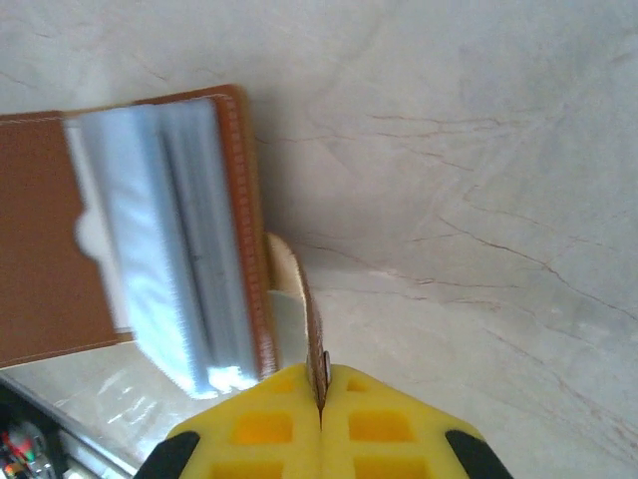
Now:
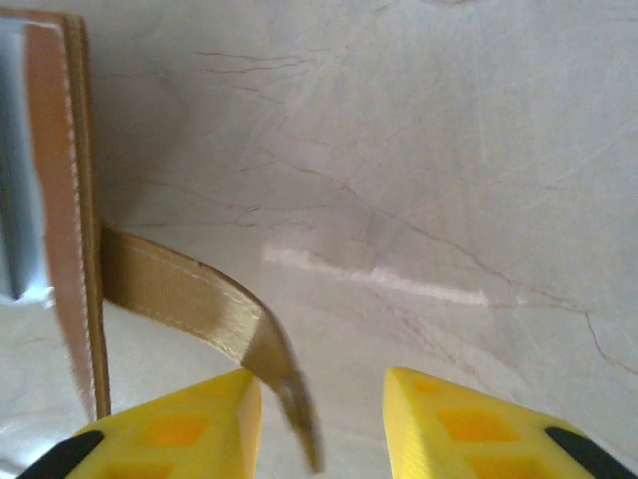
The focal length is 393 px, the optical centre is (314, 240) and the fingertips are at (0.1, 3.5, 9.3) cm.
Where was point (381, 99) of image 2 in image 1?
[610, 167]
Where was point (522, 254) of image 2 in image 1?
out of view
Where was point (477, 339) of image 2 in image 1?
out of view
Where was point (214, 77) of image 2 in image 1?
[391, 141]
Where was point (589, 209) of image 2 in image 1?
out of view
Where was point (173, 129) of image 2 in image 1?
[339, 194]
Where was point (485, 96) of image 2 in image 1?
out of view
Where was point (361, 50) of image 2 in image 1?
[586, 109]
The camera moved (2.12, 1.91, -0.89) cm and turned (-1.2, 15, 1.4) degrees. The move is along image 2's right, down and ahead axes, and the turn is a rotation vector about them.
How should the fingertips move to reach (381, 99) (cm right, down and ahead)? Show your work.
Match in image 1: (610, 167)
Lens distortion: small
Without the rotation = (610, 167) rotated by (1.2, -15, -1.4) degrees = (472, 164)
Disparity in x = 472 - 381 = 91 px
Pixels from centre = 472 - 314 = 158 px
Depth = (focal length · move right - pixels from centre · move ahead) / disparity = (393 · 2.12 - 158 · (-0.89)) / 91 = (833.16 - (-140.62)) / 91 = 973.78 / 91 = 10.7 cm
Right of the camera = (x - centre x) · depth / focal length = (381 - 314) · 10.7 / 393 = 1.8 cm
Down from the camera = (y - centre y) · depth / focal length = (99 - 240) · 10.7 / 393 = -3.8 cm
From the fingertips = (right, down, depth) - fingertips = (1.8, -3.8, 10.7) - (0.1, 3.5, 9.3) = (1.7, -7.3, 1.4) cm
Between the fingers? no
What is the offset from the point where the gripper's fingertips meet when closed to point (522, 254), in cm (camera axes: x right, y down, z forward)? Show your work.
Match in image 1: out of view, so can't triangulate
Depth ≈ 10.9 cm
Right of the camera = (x - centre x) · depth / focal length = (522 - 314) · 10.9 / 393 = 5.8 cm
Down from the camera = (y - centre y) · depth / focal length = (254 - 240) · 10.9 / 393 = 0.4 cm
From the fingertips = (right, down, depth) - fingertips = (5.8, 0.4, 10.9) - (0.1, 3.5, 9.3) = (5.7, -3.1, 1.6) cm
Between the fingers? no
